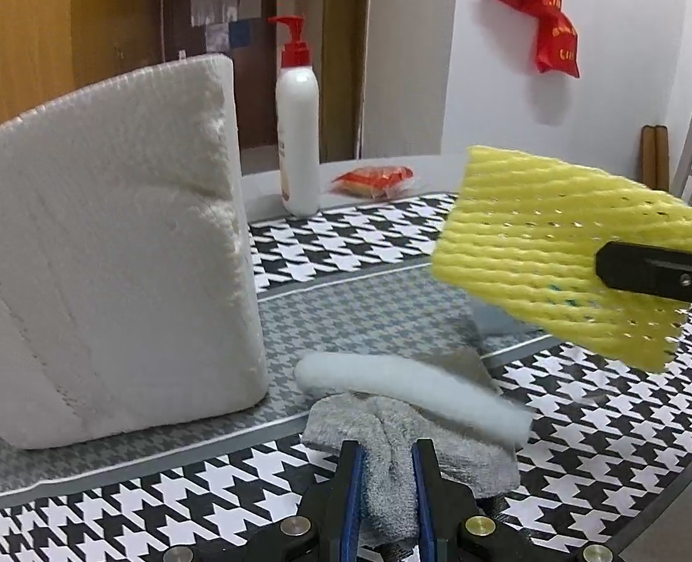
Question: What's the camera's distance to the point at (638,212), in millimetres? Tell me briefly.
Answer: Relative to the camera, the point at (638,212) sits at a depth of 123 millimetres.

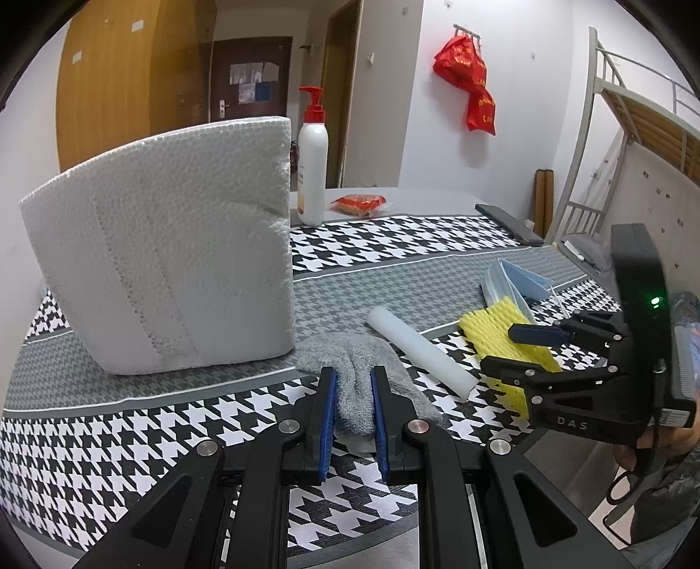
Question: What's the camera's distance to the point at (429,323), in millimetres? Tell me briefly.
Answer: Relative to the camera, the point at (429,323) sits at a depth of 241 millimetres.

